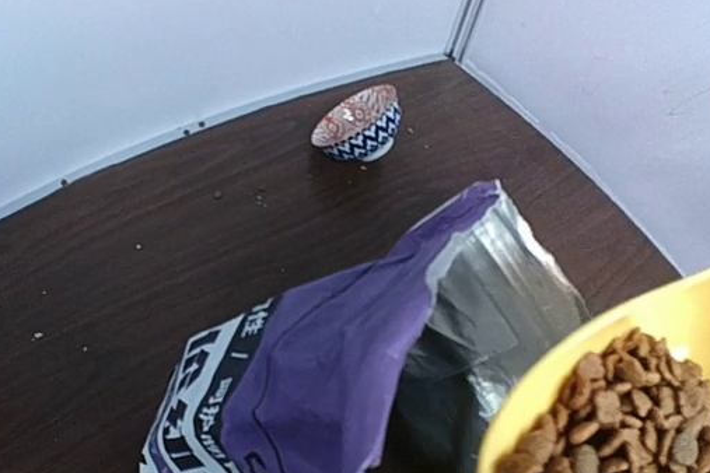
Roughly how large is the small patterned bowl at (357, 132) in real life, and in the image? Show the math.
Actual size ~ 10.2 cm
Edges: (322, 150), (400, 108)
Size in pixels = sqrt((400 - 322)**2 + (150 - 108)**2) = 89 px
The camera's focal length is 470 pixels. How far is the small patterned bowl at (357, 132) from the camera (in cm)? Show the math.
Depth = focal length * actual size / size in pixels = 470 * 10.2 / 89 = 53.9 cm
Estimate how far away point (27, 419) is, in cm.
35.4
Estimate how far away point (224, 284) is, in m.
0.454
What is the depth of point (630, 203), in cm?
65.0
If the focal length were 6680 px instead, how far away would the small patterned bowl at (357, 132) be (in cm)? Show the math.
Depth = focal length * actual size / size in pixels = 6680 * 10.2 / 89 = 765.6 cm
